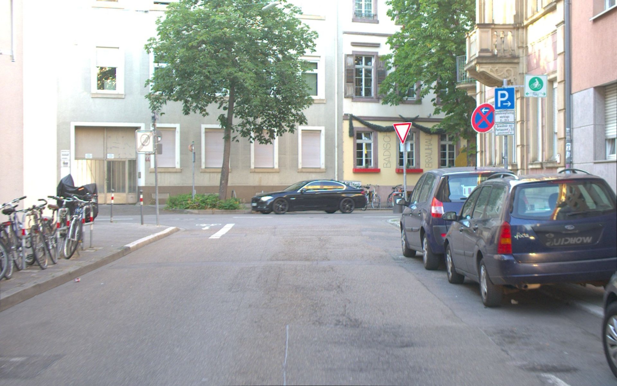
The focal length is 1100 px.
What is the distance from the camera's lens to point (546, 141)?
89.5 ft

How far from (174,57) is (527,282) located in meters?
34.4

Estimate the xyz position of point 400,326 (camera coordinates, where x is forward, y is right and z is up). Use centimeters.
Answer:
(1125, 96, -140)

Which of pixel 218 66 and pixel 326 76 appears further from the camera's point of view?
pixel 326 76

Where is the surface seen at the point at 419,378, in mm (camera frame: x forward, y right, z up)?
(8394, 859, -1429)

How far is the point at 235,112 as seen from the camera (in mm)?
53582

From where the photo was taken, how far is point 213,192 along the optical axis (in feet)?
175

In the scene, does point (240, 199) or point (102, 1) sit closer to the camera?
point (240, 199)

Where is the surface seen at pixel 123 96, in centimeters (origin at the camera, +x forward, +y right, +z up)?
(5151, -854, 431)

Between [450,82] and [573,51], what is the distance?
30629mm

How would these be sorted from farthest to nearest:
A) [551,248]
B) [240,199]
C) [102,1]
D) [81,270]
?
[102,1] → [240,199] → [81,270] → [551,248]

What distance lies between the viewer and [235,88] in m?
53.6

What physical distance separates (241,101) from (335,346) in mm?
38209

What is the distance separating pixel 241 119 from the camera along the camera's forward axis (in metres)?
47.7

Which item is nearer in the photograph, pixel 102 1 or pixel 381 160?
pixel 102 1

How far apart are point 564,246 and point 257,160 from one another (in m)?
42.4

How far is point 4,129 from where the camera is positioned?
80.4 feet

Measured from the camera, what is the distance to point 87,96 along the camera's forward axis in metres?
50.9

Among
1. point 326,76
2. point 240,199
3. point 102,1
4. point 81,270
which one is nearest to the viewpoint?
point 81,270

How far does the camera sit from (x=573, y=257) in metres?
12.0

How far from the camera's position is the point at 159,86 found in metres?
52.1

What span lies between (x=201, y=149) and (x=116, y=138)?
23.3 ft

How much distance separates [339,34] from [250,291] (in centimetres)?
4232
